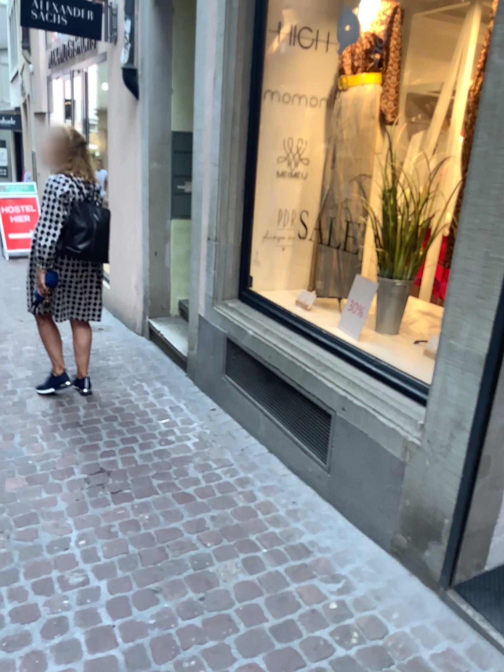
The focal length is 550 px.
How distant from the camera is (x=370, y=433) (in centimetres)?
214

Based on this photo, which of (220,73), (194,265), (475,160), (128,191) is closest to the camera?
(475,160)

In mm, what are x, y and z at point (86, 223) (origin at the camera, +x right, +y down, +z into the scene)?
(-940, -603, 3146)

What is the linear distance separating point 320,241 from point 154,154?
195cm

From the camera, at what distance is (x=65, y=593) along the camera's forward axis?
1.87 meters

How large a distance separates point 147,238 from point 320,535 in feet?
10.2

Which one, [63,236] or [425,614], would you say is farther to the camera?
[63,236]

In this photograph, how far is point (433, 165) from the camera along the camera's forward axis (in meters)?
3.54

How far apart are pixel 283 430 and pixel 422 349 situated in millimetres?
791

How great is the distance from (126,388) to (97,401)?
268 mm

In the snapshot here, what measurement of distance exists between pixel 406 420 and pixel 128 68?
12.2ft

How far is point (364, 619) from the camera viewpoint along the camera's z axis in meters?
1.78

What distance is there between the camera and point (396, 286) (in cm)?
274

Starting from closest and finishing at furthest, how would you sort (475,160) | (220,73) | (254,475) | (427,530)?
(475,160) < (427,530) < (254,475) < (220,73)

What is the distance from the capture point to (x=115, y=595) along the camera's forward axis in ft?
6.11

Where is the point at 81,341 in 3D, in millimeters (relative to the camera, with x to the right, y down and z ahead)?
(-1075, 80, 3488)

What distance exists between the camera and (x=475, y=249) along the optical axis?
1.60 meters

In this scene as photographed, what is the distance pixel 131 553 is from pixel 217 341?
155 centimetres

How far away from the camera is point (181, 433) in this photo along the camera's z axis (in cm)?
309

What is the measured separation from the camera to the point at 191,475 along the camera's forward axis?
2.65m

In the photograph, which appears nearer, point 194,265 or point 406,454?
point 406,454

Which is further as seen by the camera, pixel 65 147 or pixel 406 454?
pixel 65 147

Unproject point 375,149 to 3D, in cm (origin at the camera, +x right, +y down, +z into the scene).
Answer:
(62, -89, 274)
